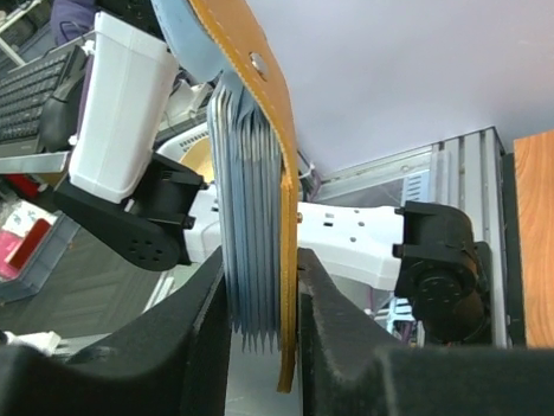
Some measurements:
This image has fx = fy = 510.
**Tell me which of the surface at (314, 20) and the surface at (207, 321) is more distant from the lens. Format: JSON**
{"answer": "surface at (314, 20)"}

**So how far away from us is the surface at (231, 192) in this picture in millimeters? Format: JSON**
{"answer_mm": 115}

**Depth estimate for the surface at (308, 228), please. Give it in millimeters. Format: JSON**
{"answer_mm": 457}

**What's the as-the-crow-flies distance from the surface at (522, 168) to the surface at (57, 328) in millimeters? Format: JSON**
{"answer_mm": 2776}

